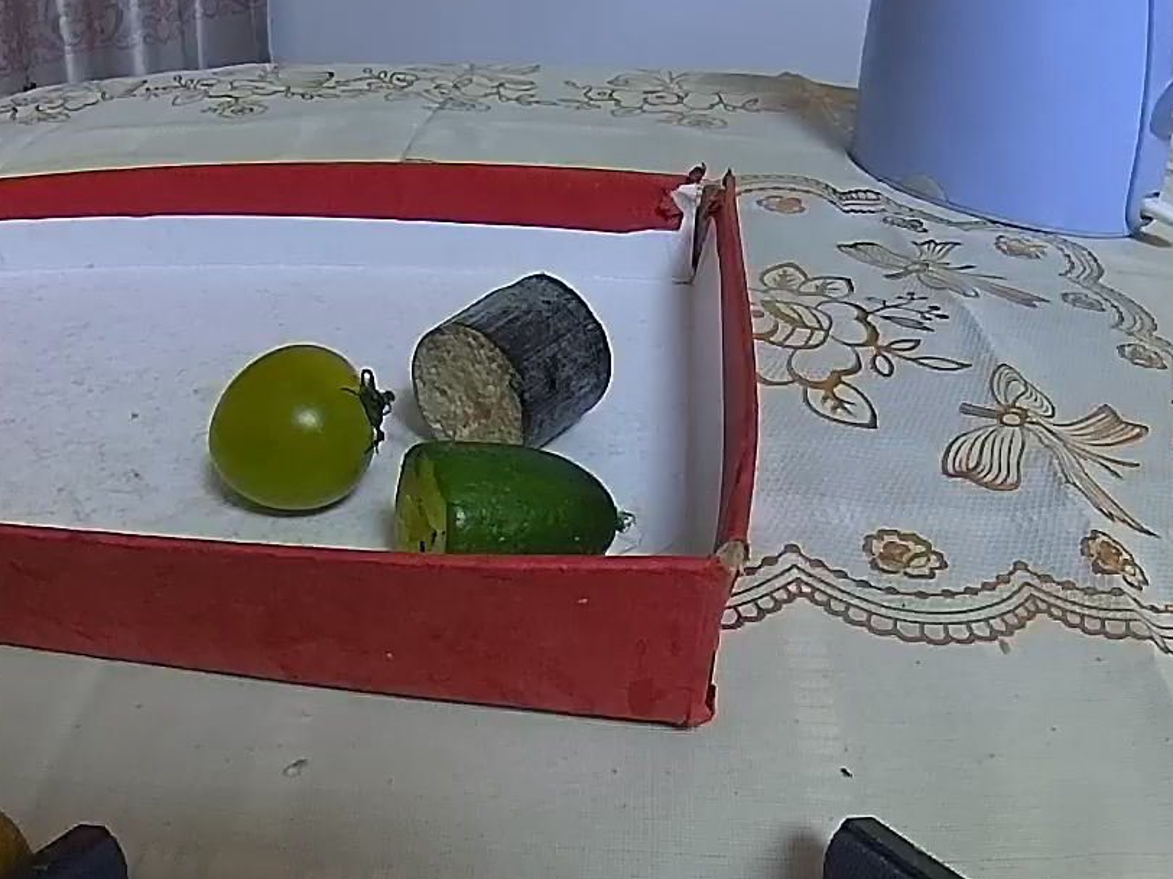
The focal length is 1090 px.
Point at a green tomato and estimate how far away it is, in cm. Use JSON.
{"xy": [298, 422], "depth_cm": 21.3}
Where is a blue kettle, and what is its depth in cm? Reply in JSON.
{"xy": [1020, 90], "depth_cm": 37.8}
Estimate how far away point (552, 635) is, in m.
0.17
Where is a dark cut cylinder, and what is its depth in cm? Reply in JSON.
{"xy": [514, 370], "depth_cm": 22.0}
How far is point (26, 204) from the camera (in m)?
0.34
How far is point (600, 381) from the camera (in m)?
0.24
